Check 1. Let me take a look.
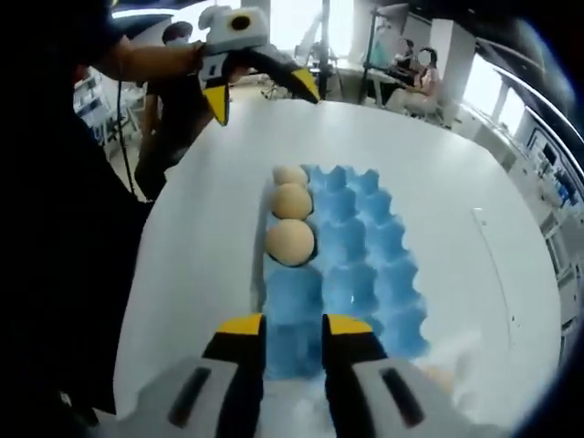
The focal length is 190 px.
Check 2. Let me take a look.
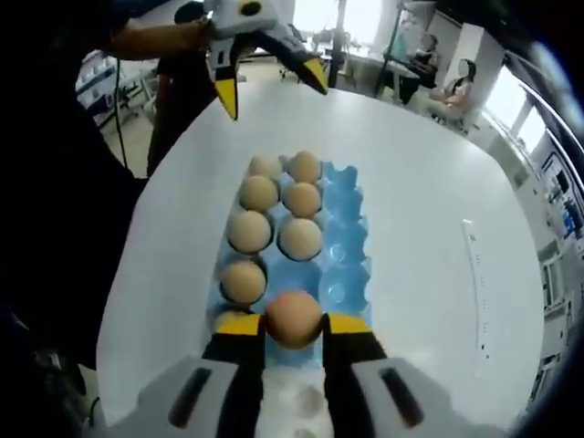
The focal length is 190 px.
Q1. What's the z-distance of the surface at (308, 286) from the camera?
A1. The camera is 0.170 metres from the surface at (308, 286).

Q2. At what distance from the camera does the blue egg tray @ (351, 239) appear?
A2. Around 0.198 metres.

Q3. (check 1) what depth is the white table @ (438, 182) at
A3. That's 0.296 metres.

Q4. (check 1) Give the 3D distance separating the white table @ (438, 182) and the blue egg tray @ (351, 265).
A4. They're about 0.295 metres apart.

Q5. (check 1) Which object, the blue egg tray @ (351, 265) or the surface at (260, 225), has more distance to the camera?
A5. The surface at (260, 225) is the farther one.

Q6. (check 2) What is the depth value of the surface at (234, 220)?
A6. Depth: 0.172 metres.

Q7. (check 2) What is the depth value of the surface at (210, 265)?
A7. Somewhere near 0.198 metres.

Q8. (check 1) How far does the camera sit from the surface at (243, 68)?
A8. Looks like 0.180 metres.

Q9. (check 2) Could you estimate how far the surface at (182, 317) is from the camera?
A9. Roughly 0.164 metres.

